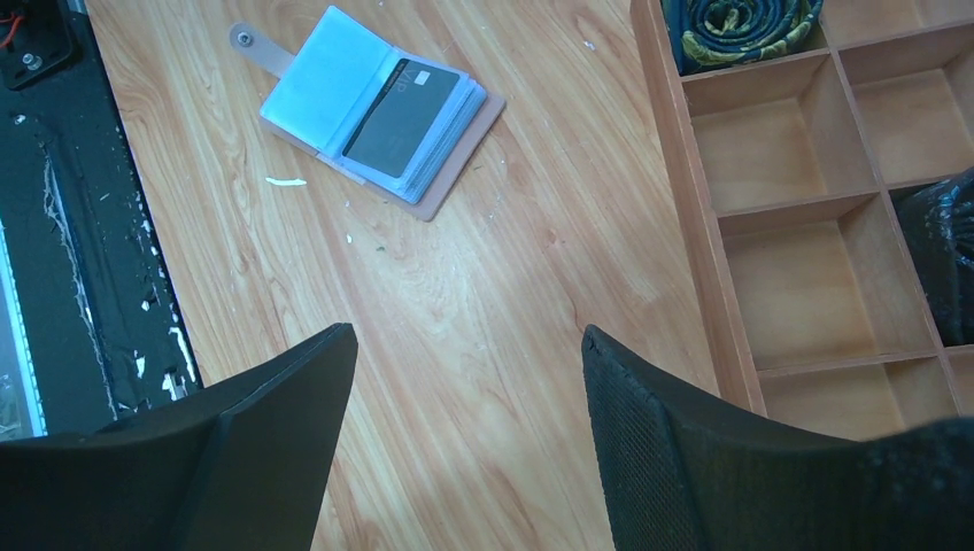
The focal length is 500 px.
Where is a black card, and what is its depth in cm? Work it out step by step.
Position in the image: (417, 88)
Opposite edges: (369, 167), (430, 67)
Size in pixels = √((430 − 369)² + (167 − 67)²) = 117 px
Physical size ≈ 8.4 cm
Depth = focal length × physical size / size in pixels = 500 × 8.4 / 117 = 35.9 cm
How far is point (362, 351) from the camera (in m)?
0.327
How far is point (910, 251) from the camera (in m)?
0.240
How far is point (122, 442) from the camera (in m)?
0.059
